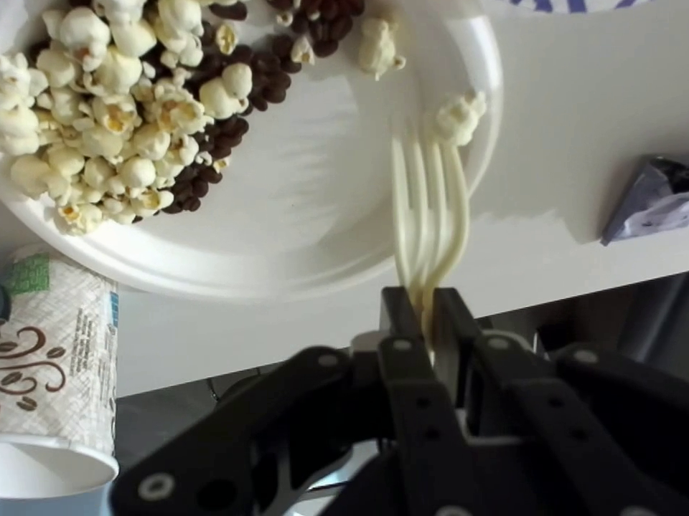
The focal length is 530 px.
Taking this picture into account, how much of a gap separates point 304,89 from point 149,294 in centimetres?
17.8

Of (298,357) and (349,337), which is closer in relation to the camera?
(298,357)

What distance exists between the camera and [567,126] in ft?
0.854

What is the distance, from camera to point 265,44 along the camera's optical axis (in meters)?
0.203

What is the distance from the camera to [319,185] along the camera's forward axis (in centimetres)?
27.0

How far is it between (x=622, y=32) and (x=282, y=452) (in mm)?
219

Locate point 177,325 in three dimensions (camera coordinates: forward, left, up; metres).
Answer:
(0.362, 0.116, -0.047)

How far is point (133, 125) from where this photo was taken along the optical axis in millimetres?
202

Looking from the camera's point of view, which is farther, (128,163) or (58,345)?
(58,345)

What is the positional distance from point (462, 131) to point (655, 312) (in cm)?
110.2

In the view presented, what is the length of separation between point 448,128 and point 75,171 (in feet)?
0.506

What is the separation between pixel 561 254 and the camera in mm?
347

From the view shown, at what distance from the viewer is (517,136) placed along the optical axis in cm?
26.2

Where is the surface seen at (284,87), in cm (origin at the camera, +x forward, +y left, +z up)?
(21.5, 2.5, 7.0)

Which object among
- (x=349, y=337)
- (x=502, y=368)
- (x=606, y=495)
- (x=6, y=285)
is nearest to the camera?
(x=606, y=495)

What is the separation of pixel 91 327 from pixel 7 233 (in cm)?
7.0

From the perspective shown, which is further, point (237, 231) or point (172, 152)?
point (237, 231)

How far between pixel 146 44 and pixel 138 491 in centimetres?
15.2

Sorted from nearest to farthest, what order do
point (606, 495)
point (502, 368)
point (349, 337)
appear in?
point (606, 495) < point (502, 368) < point (349, 337)

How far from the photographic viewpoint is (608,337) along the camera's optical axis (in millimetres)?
1394

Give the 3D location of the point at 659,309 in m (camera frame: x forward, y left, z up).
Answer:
(1.075, -0.630, -0.103)

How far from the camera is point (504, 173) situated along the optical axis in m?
0.281

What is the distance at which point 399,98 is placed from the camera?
0.765 ft
